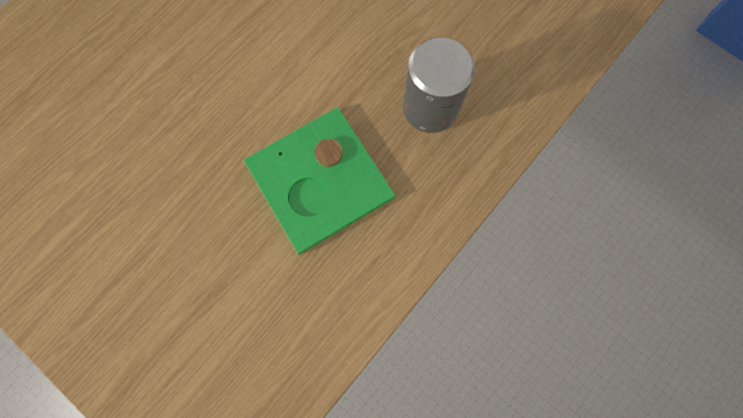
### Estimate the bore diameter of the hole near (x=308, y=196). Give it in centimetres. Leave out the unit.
5.0

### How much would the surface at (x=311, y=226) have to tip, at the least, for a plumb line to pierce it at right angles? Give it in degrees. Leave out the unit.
0

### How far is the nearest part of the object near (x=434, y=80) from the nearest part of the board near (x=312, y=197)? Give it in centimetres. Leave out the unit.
6.9

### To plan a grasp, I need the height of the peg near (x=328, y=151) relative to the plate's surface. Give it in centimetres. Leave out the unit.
0.9

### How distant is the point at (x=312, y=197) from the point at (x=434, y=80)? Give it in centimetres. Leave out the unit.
20.5

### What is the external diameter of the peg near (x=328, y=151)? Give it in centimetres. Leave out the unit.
3.5

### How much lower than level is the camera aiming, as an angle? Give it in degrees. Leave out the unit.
76

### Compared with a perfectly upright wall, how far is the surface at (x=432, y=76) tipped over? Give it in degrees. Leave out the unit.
90

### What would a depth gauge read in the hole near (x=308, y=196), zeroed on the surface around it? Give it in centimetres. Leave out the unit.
0.7

